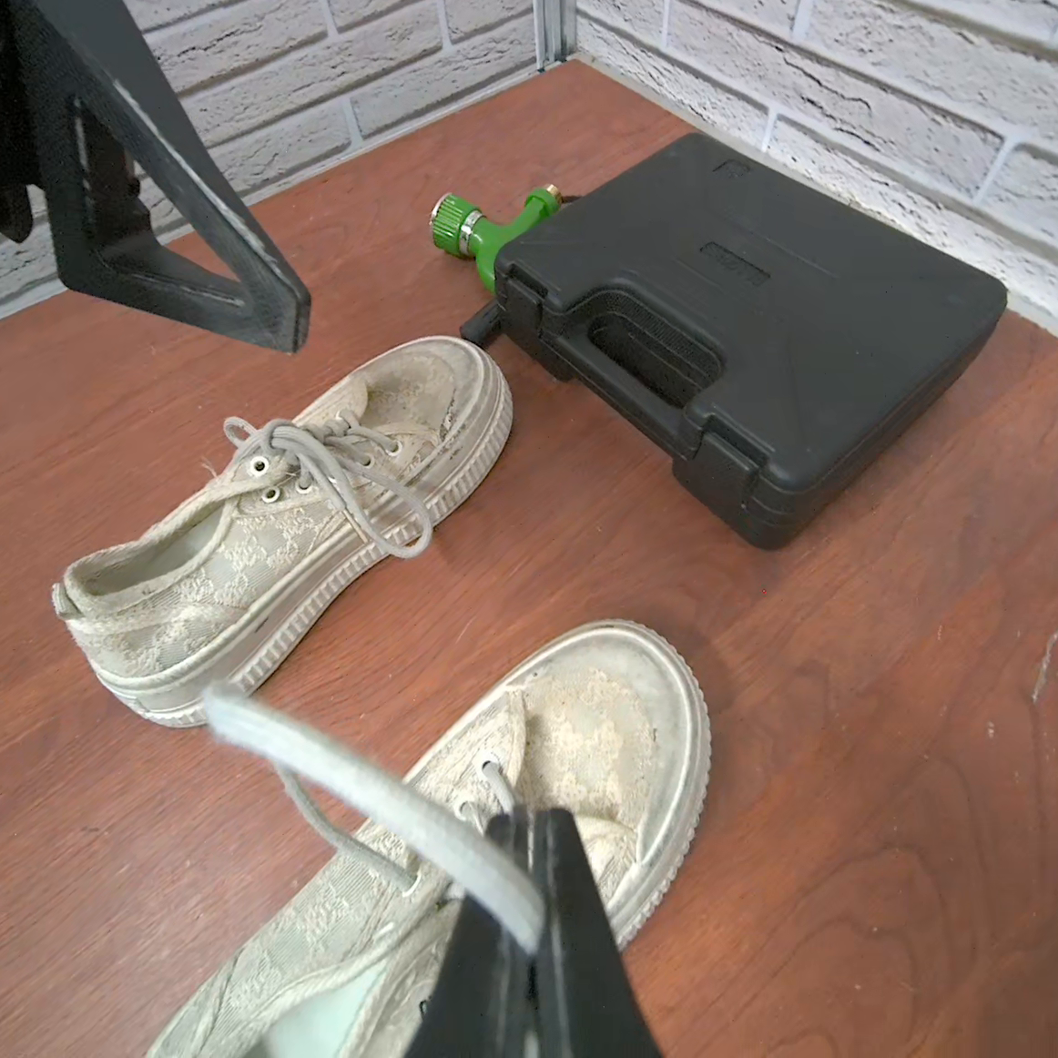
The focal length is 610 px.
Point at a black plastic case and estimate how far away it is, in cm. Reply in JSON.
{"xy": [759, 320], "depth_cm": 32.5}
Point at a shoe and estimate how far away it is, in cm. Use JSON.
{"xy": [189, 608], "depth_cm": 26.8}
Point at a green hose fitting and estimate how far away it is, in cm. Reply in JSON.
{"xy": [468, 236], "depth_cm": 45.5}
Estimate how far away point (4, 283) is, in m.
0.55
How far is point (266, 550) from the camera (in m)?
0.28
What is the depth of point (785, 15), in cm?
48.0
